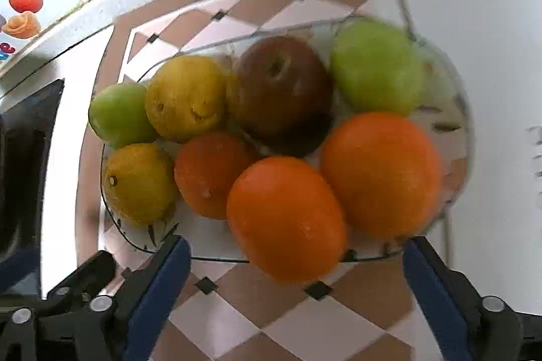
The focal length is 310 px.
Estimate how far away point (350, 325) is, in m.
0.18
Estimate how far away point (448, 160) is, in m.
0.17
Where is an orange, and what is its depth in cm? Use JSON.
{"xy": [285, 214], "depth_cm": 12.8}
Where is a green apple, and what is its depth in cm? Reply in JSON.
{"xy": [377, 67], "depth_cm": 15.5}
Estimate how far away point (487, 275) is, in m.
0.16
